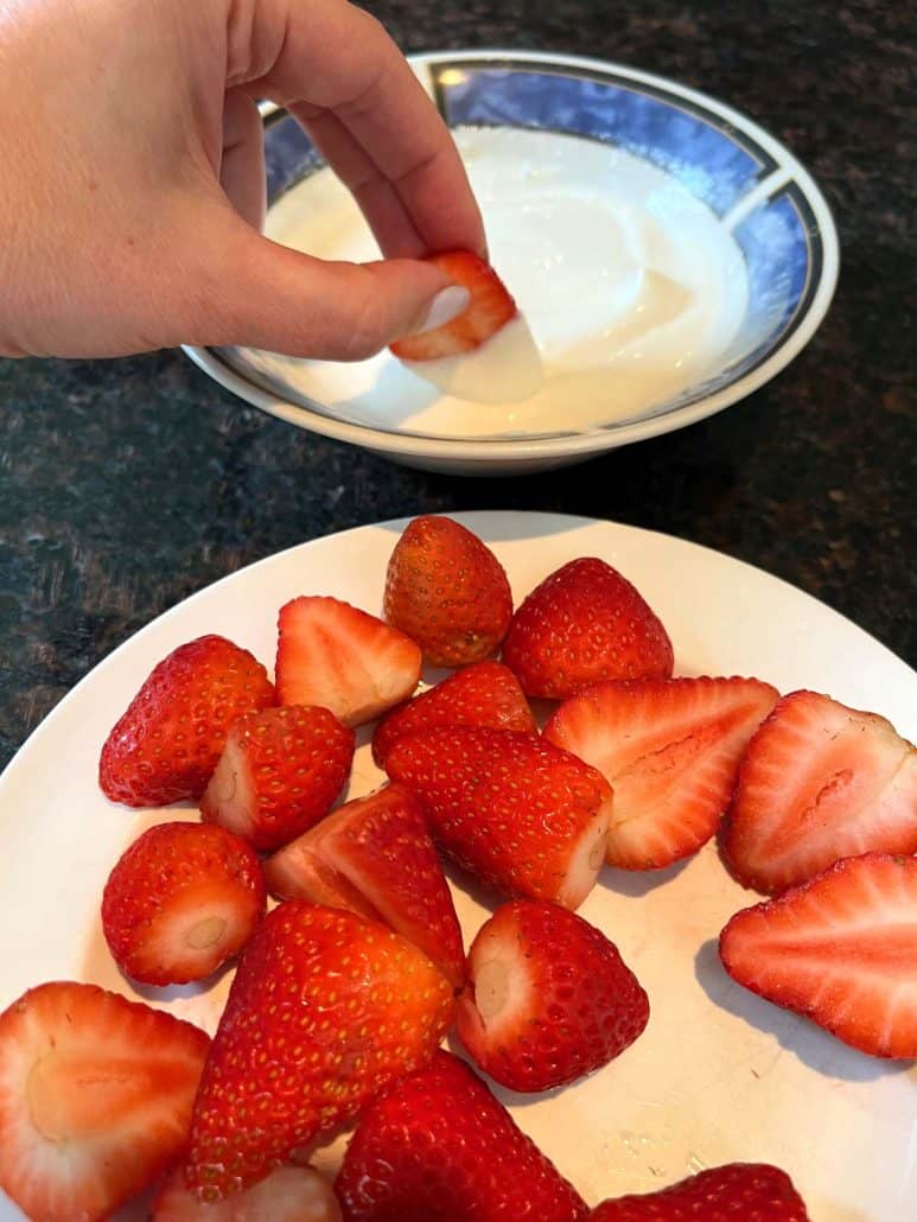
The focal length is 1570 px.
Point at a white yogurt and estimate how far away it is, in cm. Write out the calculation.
Position in the image: (570, 290)
Edge pixels: (254, 360), (743, 263)
Span in pixels = sqrt((743 - 254)^2 + (360 - 263)^2) = 499 px
Real span: about 12.9 cm
Depth = focal length * real span / span in pixels = 1570 * 12.9 / 499 = 40.6 cm
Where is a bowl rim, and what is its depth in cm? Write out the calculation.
Position in the image: (593, 434)
Edge pixels: (294, 424), (819, 195)
Span in pixels = sqrt((819 - 294)^2 + (424 - 195)^2) = 573 px
Real span: about 12.4 cm
Depth = focal length * real span / span in pixels = 1570 * 12.4 / 573 = 34.0 cm
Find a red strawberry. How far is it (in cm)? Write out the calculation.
Position in the image: (310, 1039)
Edge pixels: (190, 1188), (395, 934)
Span in pixels = sqrt((395 - 190)^2 + (1188 - 934)^2) = 326 px
Real span: about 5.7 cm
Depth = focal length * real span / span in pixels = 1570 * 5.7 / 326 = 27.5 cm
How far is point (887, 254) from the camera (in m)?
0.46
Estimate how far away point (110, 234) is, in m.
0.29
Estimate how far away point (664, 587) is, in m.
0.34
